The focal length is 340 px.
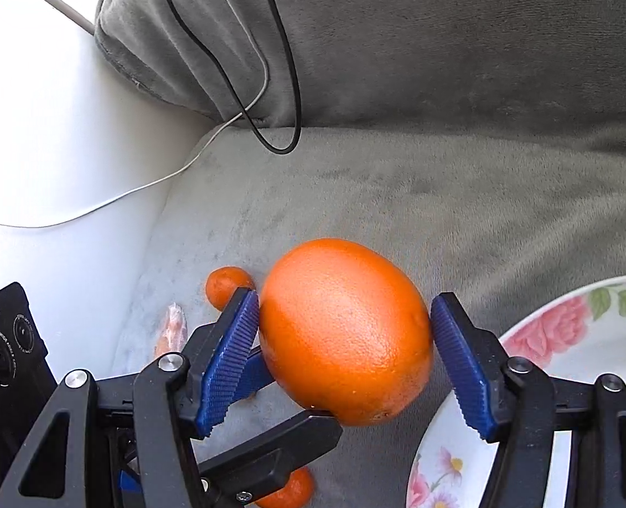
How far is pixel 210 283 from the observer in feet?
0.820

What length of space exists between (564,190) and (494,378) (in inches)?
5.19

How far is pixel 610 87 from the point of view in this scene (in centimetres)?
11.2

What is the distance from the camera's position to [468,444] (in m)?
0.128

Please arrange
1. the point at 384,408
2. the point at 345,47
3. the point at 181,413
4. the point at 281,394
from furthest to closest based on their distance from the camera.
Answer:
the point at 281,394, the point at 345,47, the point at 384,408, the point at 181,413

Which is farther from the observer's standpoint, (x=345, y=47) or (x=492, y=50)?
(x=345, y=47)

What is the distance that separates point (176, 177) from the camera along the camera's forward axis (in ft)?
1.294

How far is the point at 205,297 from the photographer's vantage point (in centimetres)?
29.5

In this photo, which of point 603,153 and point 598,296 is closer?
point 598,296

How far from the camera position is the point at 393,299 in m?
0.111

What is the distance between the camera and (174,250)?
1.142 ft

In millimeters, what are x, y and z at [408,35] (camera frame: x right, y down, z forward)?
(51, -118, 152)

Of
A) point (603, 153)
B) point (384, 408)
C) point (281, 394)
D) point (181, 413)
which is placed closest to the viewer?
point (181, 413)

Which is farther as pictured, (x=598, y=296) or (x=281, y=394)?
(x=281, y=394)

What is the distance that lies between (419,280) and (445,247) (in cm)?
2.4

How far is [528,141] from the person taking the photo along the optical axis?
0.165 meters

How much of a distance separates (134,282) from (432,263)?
35.9 centimetres

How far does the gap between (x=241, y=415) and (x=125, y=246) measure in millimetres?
255

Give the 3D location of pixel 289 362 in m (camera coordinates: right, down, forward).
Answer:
(-0.008, 0.037, 0.112)

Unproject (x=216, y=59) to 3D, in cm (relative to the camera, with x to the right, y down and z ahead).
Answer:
(-8.4, -15.8, 24.3)

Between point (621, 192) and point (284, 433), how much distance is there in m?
0.190

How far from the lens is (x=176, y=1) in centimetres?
17.7

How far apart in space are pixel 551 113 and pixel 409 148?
9.9 centimetres
